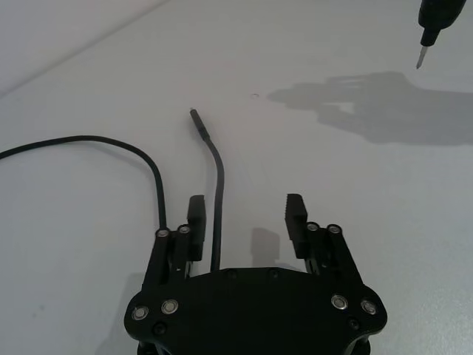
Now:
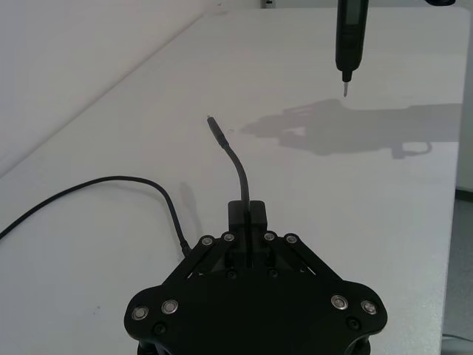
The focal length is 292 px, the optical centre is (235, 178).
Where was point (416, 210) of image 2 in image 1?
out of view
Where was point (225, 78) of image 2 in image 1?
[256, 34]
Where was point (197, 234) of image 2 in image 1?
hidden
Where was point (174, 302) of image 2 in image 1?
on the gripper
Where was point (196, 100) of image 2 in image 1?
[216, 56]
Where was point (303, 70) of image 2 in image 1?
[356, 34]
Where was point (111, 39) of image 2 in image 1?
out of view
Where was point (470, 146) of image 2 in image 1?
out of view
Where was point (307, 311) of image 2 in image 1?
on the gripper
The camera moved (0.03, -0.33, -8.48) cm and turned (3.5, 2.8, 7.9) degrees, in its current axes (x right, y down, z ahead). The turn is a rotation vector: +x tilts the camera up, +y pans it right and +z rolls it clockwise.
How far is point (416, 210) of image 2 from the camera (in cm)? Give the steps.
Match in image 1: out of view, so can't triangulate
Estimated depth ≈ 26.0 cm
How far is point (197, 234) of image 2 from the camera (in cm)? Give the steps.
Match in image 1: hidden, so can't triangulate
Estimated depth ≈ 27.8 cm
